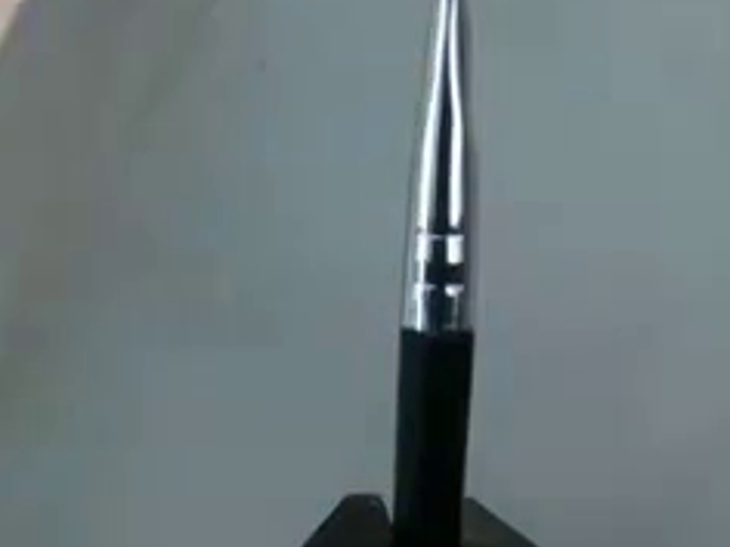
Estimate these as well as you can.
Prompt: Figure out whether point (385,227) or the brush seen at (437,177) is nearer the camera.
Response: The brush seen at (437,177) sits closer.

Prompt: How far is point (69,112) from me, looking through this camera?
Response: It's about 17.0 centimetres away.

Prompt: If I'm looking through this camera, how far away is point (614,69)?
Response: About 15.9 centimetres from the camera.

